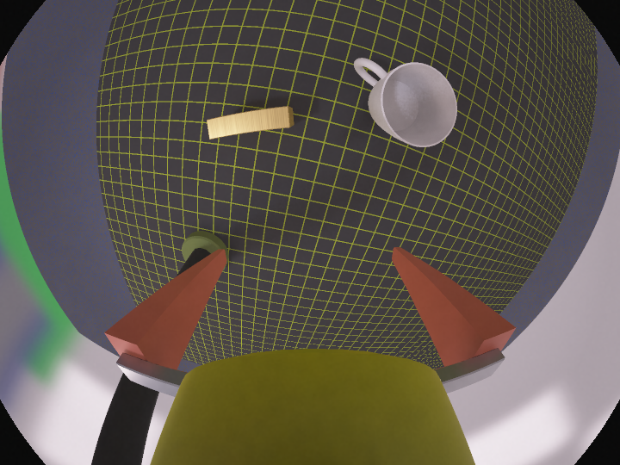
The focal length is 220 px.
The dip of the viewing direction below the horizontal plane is 59°.
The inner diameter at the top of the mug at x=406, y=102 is 9.1 cm.
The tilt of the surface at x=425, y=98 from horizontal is 81°.
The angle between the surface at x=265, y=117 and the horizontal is 0°.
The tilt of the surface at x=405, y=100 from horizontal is 0°.
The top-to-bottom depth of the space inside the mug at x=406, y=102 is 8.1 cm.
